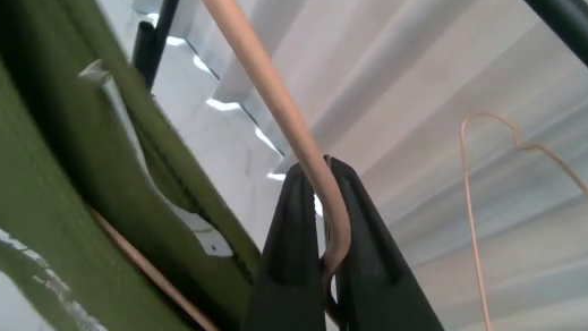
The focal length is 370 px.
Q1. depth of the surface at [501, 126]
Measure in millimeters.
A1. 967 millimeters

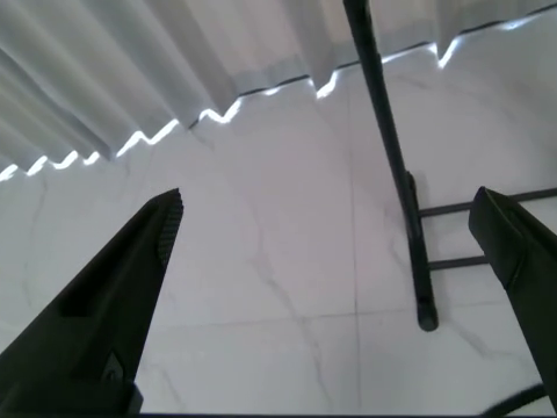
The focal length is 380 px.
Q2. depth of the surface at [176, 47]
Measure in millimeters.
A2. 1231 millimeters

